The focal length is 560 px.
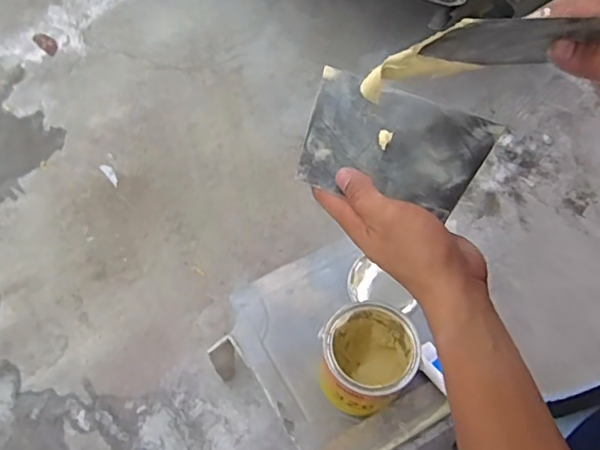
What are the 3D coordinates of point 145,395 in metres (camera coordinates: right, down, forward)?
(-0.413, 0.455, 1.486)

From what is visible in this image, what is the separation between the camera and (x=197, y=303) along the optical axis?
1606mm

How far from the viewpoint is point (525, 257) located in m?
1.672

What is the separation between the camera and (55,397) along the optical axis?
149.1cm

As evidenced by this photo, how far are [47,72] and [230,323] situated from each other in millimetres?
1490

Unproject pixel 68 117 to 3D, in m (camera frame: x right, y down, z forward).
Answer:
(-0.840, -0.388, 2.029)

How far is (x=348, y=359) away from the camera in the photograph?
1.044m

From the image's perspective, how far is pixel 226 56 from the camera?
2.148 meters

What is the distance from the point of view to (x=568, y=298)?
1607mm

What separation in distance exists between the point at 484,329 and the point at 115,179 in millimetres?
1687

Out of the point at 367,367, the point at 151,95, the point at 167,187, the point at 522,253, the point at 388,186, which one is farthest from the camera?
the point at 151,95

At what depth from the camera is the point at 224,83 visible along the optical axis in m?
2.075

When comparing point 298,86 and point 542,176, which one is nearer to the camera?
point 542,176

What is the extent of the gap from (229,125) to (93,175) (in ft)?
1.594

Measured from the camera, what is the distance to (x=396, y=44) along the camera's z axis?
2226 millimetres

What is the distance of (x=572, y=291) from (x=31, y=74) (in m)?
2.048

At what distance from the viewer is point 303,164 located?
1.392 ft

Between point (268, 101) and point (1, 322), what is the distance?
3.686ft

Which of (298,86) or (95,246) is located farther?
(298,86)

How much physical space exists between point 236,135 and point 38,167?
68.3 cm

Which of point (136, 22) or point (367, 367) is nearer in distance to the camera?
point (367, 367)

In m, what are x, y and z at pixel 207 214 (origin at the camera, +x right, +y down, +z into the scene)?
(-0.295, -0.033, 1.784)

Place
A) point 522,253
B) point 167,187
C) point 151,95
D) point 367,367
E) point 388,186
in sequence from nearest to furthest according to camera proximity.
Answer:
point 388,186
point 367,367
point 522,253
point 167,187
point 151,95
